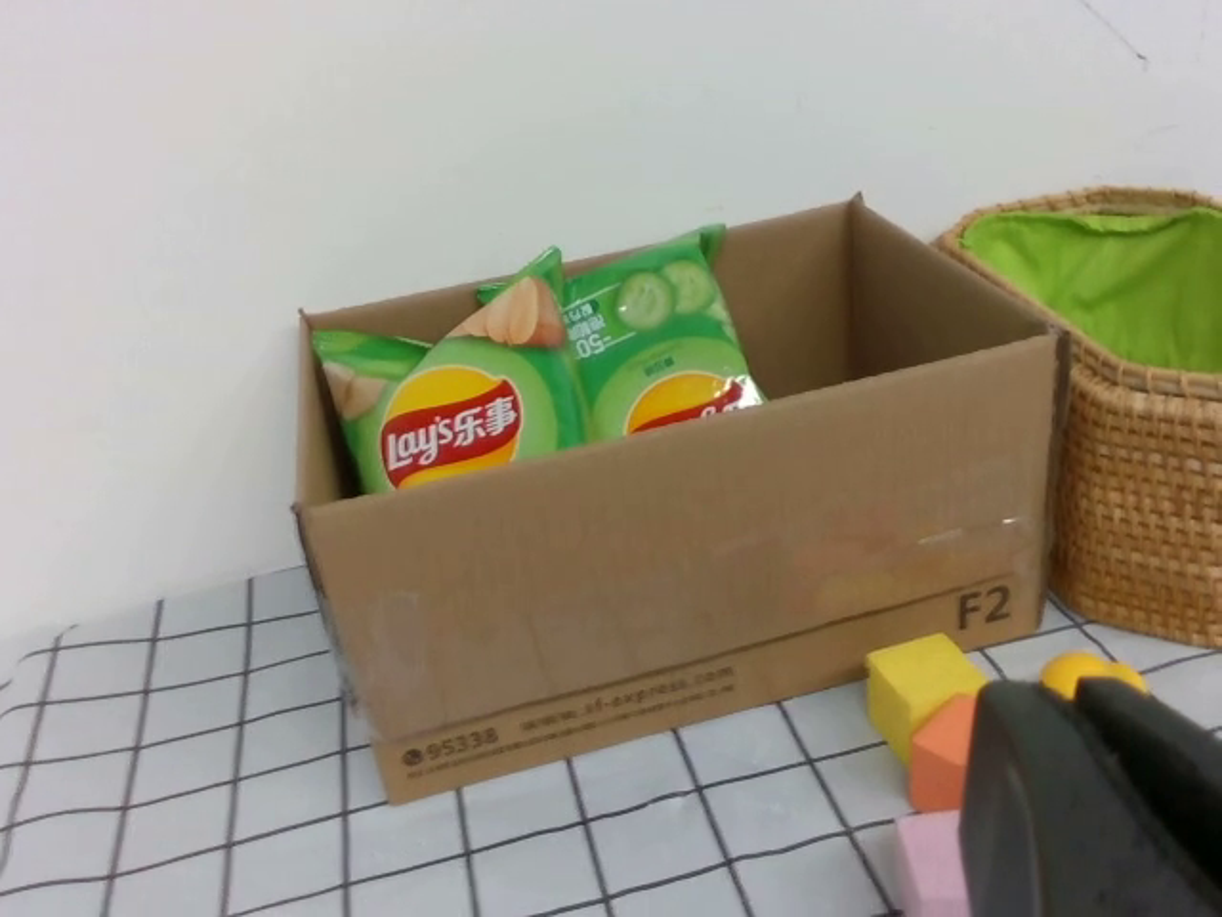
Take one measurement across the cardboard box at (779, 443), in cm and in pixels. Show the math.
Physical size ≈ 30.4 cm
Endpoints: (311, 570), (1058, 369)
Size in the image = sqrt((1058 - 311)^2 + (570 - 369)^2) = 774 px
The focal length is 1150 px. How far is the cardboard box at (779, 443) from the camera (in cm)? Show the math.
Depth = focal length * physical size / size in the image = 1150 * 30.4 / 774 = 45.2 cm
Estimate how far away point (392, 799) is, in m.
0.51
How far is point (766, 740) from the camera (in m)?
0.51
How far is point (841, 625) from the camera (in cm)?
51.5
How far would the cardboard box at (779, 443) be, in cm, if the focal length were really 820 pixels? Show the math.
Depth = focal length * physical size / size in the image = 820 * 30.4 / 774 = 32.2 cm
